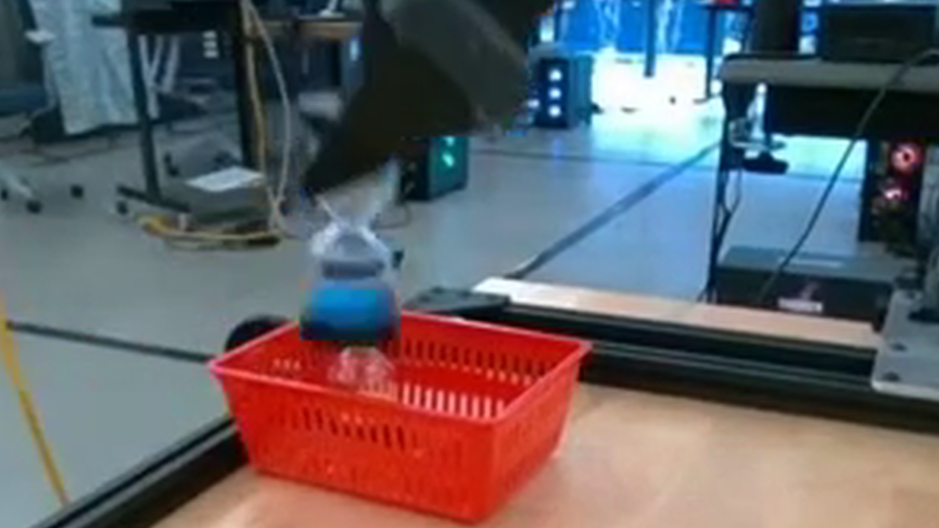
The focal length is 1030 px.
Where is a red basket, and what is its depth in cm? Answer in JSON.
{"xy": [444, 446], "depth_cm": 43.9}
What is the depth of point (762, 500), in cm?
47.6
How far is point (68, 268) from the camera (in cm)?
382.7
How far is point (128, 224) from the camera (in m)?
4.435
